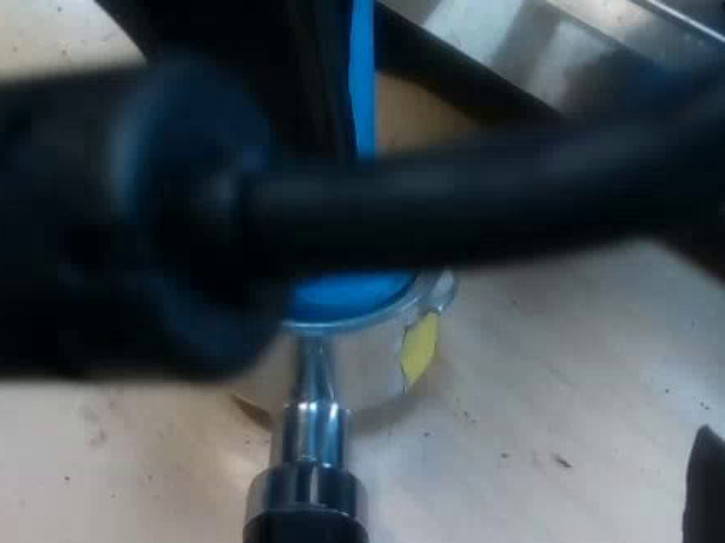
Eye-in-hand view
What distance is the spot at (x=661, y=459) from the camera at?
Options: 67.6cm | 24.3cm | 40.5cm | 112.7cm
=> 24.3cm
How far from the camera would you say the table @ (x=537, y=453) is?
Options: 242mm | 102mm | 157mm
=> 242mm
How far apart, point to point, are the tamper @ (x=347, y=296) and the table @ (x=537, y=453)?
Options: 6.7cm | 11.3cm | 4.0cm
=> 6.7cm
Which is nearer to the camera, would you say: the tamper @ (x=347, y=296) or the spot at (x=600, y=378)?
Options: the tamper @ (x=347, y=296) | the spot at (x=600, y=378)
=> the tamper @ (x=347, y=296)
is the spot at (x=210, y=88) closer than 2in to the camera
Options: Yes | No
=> No
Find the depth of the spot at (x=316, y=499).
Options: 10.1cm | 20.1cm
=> 20.1cm
